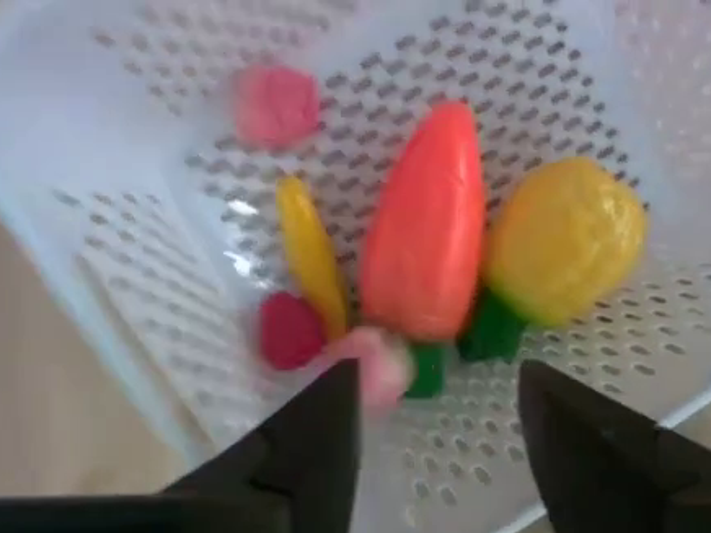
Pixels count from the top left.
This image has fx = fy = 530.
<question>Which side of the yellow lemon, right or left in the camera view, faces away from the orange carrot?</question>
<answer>Right.</answer>
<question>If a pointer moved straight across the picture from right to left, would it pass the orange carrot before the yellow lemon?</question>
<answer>No.</answer>
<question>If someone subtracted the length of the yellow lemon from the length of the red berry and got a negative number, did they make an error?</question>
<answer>No.</answer>
